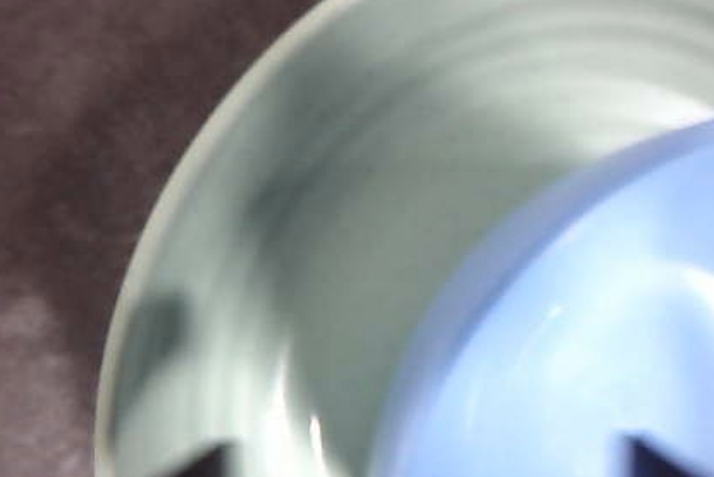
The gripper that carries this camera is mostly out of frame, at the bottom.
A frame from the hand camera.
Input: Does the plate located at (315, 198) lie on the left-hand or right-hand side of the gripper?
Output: left
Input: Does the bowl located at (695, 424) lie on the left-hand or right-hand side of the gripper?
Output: right
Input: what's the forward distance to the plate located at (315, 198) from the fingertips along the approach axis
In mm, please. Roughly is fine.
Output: 41 mm
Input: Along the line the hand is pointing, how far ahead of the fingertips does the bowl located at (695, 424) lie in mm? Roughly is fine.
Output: 53 mm
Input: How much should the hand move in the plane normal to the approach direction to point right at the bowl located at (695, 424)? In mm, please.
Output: 61 mm right / 27 mm down
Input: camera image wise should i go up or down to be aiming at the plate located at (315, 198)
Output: up
